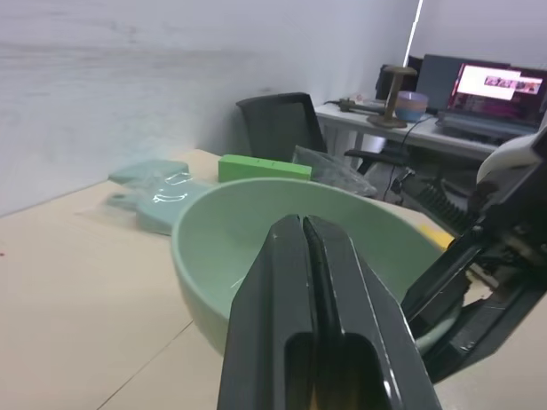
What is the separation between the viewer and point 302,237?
0.08m

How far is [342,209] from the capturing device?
0.805 feet

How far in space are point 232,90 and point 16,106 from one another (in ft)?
1.67

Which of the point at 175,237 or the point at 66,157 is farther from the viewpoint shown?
the point at 66,157

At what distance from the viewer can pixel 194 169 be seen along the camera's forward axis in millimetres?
783

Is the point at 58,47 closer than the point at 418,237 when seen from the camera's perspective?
No

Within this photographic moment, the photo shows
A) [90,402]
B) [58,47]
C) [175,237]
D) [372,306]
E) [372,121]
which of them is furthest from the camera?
[372,121]

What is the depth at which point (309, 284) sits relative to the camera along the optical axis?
64 millimetres

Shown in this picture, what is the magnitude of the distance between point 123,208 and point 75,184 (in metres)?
0.11

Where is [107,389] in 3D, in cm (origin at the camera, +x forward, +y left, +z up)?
(31.3, 15.0, -16.6)

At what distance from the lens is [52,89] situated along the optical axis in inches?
22.05

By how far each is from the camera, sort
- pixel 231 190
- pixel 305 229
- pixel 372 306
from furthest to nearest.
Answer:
pixel 231 190 > pixel 305 229 > pixel 372 306

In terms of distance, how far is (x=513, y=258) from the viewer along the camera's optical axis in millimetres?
142

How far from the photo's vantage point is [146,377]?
1.065 feet

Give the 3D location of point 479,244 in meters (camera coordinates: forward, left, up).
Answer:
(0.141, -0.084, -0.016)

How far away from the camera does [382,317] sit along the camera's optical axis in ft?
0.20

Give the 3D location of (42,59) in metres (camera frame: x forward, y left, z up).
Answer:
(0.543, 0.360, 0.227)

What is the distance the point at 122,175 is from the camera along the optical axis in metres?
0.67

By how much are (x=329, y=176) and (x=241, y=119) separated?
0.991 ft

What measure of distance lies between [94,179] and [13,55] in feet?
0.76

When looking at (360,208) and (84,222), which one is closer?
(360,208)

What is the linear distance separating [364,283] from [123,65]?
28.34 inches
